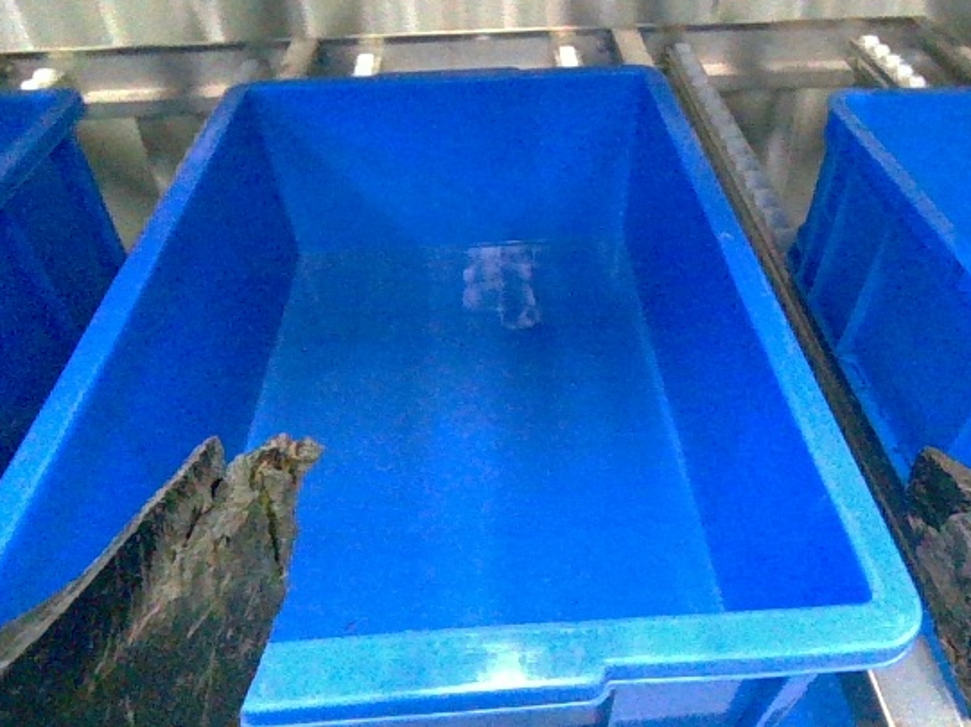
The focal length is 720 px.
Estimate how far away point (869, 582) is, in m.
0.265
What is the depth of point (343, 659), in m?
0.233
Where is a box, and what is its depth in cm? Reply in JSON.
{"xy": [507, 656], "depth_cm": 23.4}
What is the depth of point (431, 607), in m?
0.434
